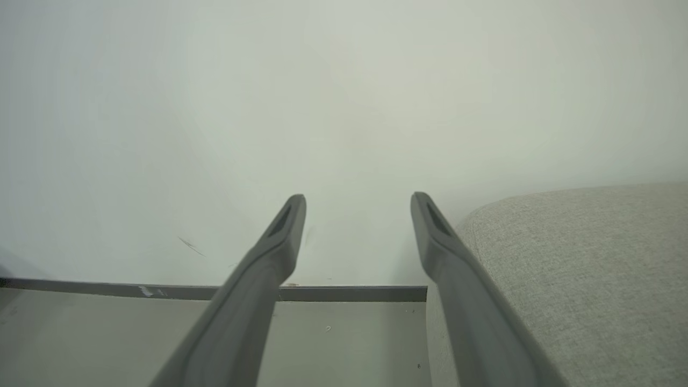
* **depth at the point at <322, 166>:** 417 millimeters
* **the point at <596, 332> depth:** 148 millimeters
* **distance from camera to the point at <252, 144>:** 409 millimeters
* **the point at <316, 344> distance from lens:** 521 millimeters
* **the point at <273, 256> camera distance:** 82 millimeters
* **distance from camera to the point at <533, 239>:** 218 millimeters
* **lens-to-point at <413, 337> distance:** 507 millimeters
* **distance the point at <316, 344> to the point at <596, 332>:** 477 millimeters
